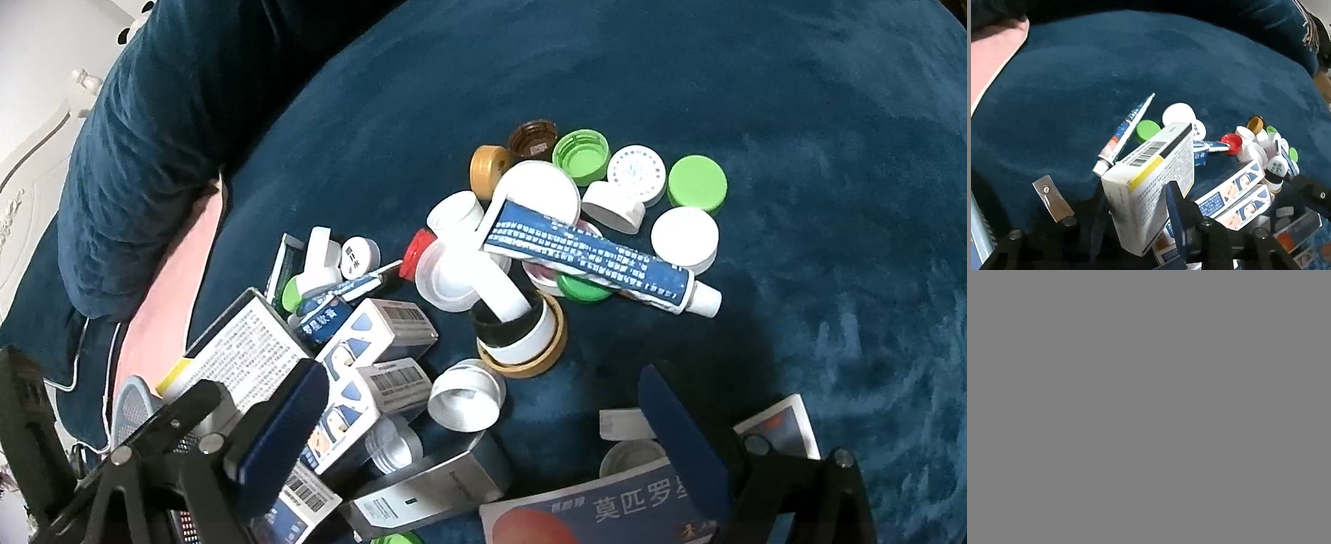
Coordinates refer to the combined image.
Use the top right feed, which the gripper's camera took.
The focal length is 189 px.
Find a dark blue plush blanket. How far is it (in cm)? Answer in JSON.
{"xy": [1086, 81], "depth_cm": 25.1}
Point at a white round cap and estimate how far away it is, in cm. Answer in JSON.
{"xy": [1178, 115], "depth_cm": 21.7}
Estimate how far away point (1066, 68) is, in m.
0.257
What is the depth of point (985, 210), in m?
0.138
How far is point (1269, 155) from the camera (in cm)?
21.2
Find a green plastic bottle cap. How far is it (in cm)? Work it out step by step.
Position in the image: (1148, 130)
Edges: (1136, 137), (1155, 122)
Span in pixels = sqrt((1155 - 1136)^2 + (137 - 122)^2) = 24 px
Physical span: about 2.9 cm
Distance from the camera = focal length * physical span / span in pixels = 189 * 2.9 / 24 = 22.8 cm
